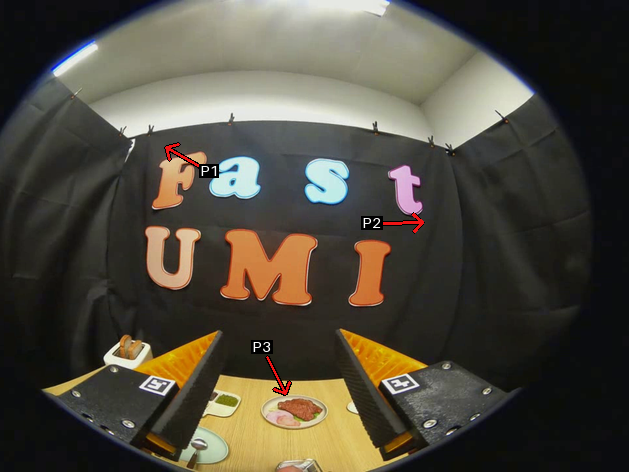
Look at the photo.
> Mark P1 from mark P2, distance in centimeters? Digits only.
137.4
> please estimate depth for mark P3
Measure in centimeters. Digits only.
56.9
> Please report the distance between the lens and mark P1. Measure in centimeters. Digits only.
86.3
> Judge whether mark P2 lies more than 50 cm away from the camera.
Yes
